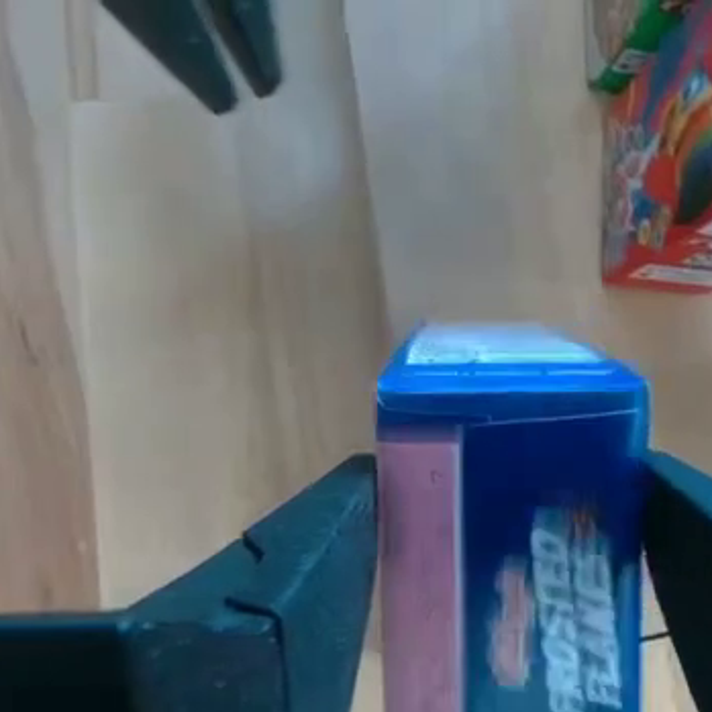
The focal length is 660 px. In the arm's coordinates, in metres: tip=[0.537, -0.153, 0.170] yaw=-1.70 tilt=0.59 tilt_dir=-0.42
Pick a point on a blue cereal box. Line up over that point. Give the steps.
Blue cereal box: at (517, 533)
Where the gripper would land: (519, 479)
Offset right in the image ~ -0.004 m
Offset up in the image ~ -0.008 m
Image right, in the arm's axes = (cos(yaw), sin(yaw)) = (cos(-1.70), sin(-1.70)) = (-0.129, -0.992)
Image up, in the arm's axes = (-sin(yaw), cos(yaw)) = (0.992, -0.129)
Move = offset right * image right + offset up * image up = -0.004 * (-0.129, -0.992) + (-0.008) * (0.992, -0.129) = (-0.007, 0.005) m
Goal = tip + move = (0.537, -0.153) + (-0.007, 0.005) = (0.530, -0.148) m
Length of the move = sqrt((-0.007)**2 + 0.005**2) = 0.009 m
Lined up already (within 0.02 m)? 0.009 < 0.02, so yes
